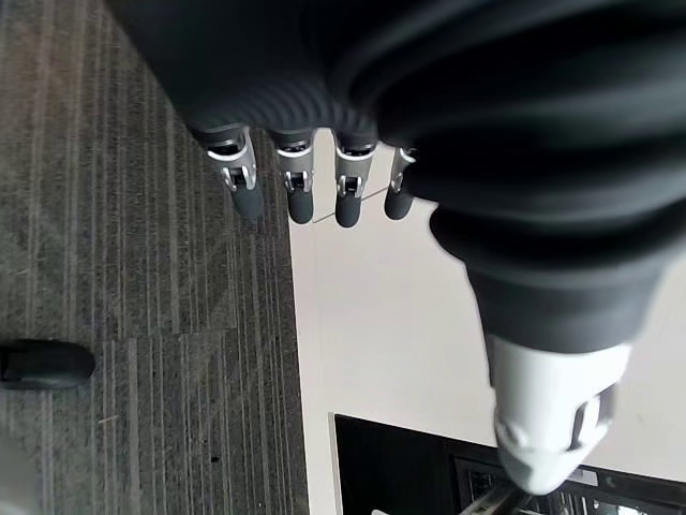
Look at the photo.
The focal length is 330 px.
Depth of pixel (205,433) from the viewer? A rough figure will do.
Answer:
About 0.60 m
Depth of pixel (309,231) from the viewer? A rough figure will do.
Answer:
About 0.76 m
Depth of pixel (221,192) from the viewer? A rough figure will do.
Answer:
About 0.68 m
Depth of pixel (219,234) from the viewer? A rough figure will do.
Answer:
About 0.66 m
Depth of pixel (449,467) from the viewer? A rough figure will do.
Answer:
About 0.48 m
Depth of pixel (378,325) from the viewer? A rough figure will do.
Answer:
About 0.60 m
